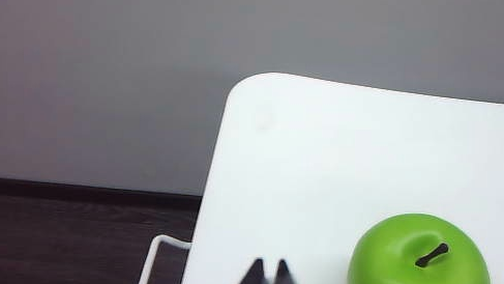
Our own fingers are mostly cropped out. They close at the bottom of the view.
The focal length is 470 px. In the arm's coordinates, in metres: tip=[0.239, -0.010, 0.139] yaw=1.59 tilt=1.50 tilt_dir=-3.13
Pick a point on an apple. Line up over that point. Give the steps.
Apple: pixel (418, 275)
Going straight down, the gripper lands: below the picture
Gap right in the picture ≈ 0.072 m
Gap up in the picture ≈ 0.099 m
Picture right, in the arm's axes = (cos(yaw), sin(yaw)) = (cos(1.59), sin(1.59)) = (-0.019, 1.000)
Picture up, in the arm's axes = (-sin(yaw), cos(yaw)) = (-1.000, -0.019)
Move = gap right · picture right + gap up · picture up = 0.072 · (-0.019, 1.000) + 0.099 · (-1.000, -0.019) = (-0.100, 0.070) m
Goal = tip + move = (0.239, -0.010) + (-0.100, 0.070) = (0.139, 0.060) m
Length of the move = √((-0.100)² + 0.070²) = 0.122 m
Lined up to begin with (within 0.02 m)? 0.122 ≥ 0.02, so no
